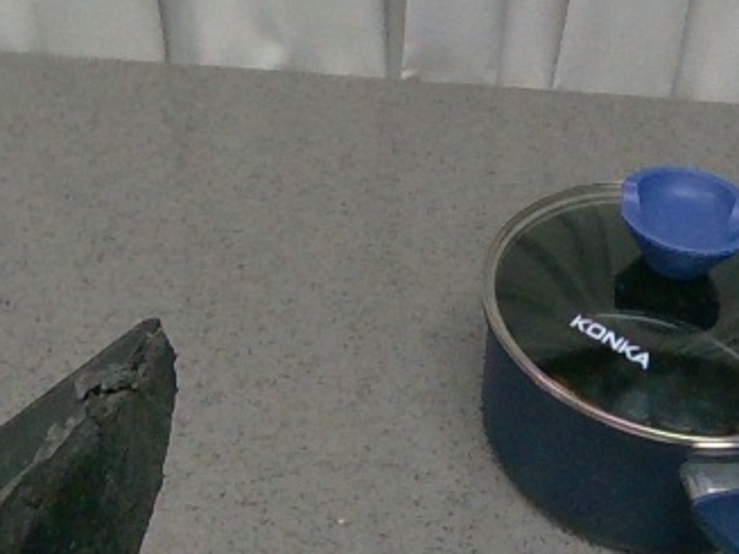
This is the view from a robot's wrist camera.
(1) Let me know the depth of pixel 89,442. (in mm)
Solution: The z-distance from the camera to pixel 89,442 is 84 millimeters.
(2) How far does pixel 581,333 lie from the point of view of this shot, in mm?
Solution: Seen from the camera, pixel 581,333 lies at a depth of 366 millimeters.
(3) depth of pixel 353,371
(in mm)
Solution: Pixel 353,371 lies at roughly 476 millimeters from the camera.
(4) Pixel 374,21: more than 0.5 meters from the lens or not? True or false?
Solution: True.
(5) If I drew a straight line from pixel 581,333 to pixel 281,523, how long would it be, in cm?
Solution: The segment joining pixel 581,333 and pixel 281,523 has a length of 15.4 centimeters.
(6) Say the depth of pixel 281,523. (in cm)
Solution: Measured from the camera, pixel 281,523 is 40.5 centimeters away.
